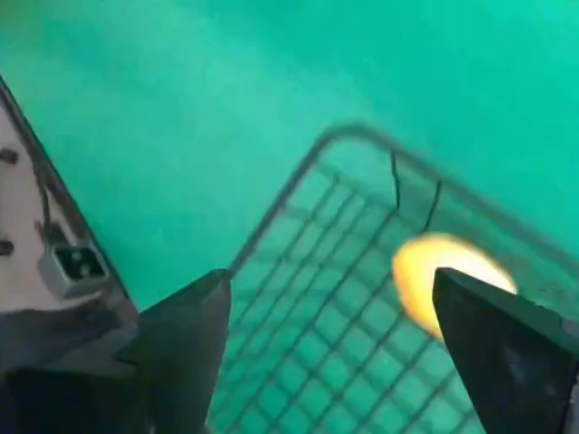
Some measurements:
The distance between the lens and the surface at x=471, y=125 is 27.4 centimeters.
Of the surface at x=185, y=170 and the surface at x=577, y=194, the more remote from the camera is the surface at x=185, y=170.
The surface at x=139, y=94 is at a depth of 38.9 centimeters.
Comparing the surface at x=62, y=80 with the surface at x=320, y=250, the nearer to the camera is the surface at x=320, y=250.
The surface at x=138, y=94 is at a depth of 39.0 centimeters.
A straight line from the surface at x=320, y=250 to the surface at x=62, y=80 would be 34.4 centimeters long.
